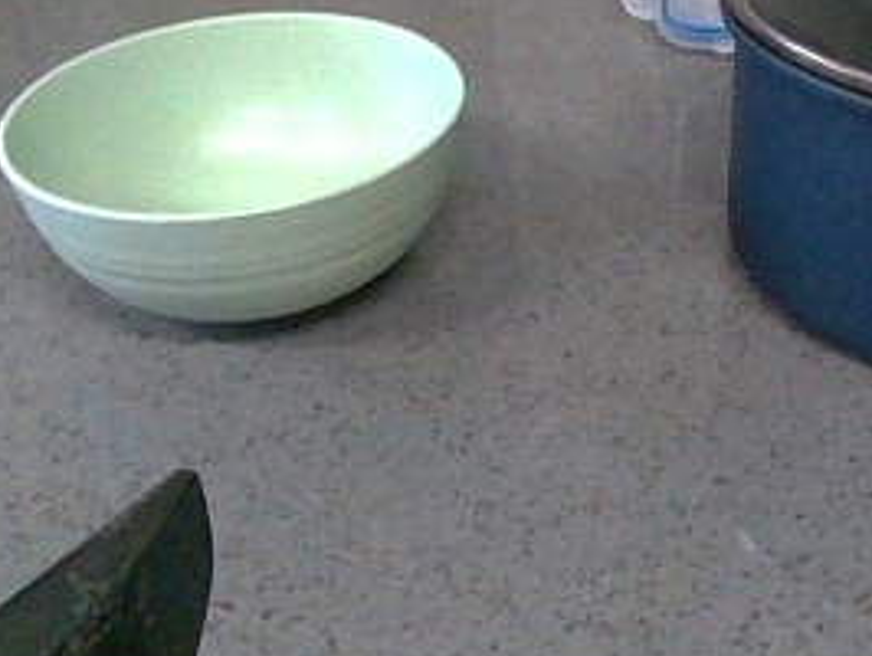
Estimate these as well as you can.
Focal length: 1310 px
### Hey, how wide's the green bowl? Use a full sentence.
The green bowl is roughly 119 mm across.

